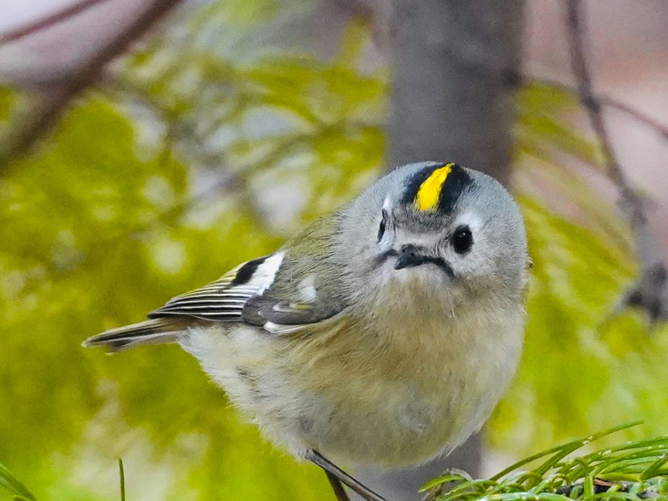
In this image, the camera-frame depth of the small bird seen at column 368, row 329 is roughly 22.9 centimetres.
